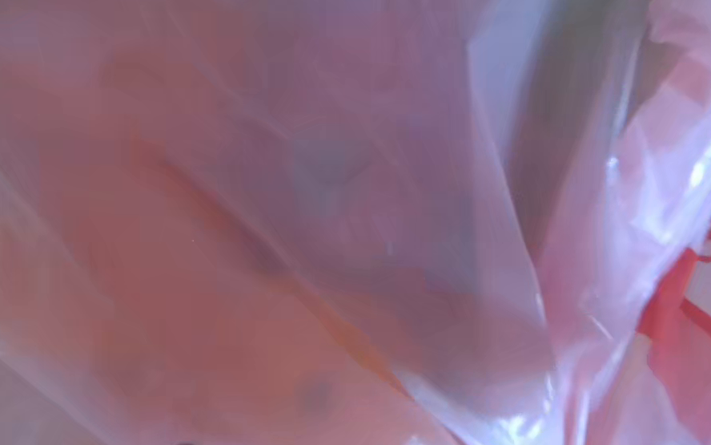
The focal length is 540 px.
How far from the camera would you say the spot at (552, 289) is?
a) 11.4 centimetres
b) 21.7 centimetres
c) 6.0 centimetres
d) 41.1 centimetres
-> a) 11.4 centimetres
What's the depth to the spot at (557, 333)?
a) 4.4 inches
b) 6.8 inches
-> a) 4.4 inches
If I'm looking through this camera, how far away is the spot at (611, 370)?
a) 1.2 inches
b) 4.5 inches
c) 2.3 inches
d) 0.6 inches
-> b) 4.5 inches
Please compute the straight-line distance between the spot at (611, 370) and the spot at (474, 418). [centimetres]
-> 3.2 centimetres
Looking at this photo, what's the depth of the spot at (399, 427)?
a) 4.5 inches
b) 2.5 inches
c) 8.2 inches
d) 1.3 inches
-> a) 4.5 inches
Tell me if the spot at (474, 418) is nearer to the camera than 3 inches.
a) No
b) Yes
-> a) No
